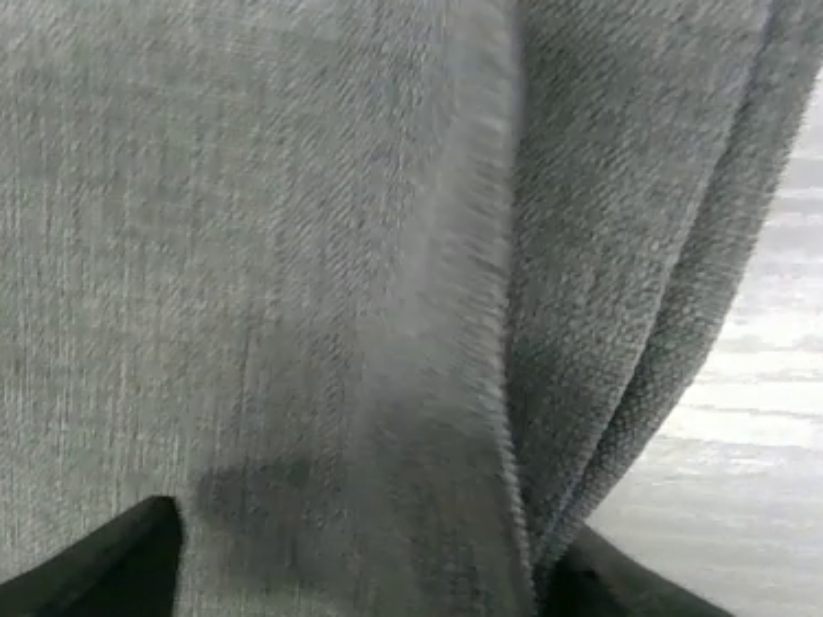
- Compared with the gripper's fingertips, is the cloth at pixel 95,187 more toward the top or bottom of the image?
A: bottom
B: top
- B
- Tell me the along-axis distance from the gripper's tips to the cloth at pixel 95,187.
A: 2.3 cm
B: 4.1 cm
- B
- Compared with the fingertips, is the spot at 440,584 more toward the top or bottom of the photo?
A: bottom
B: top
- A
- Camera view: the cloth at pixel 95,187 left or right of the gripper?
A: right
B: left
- B
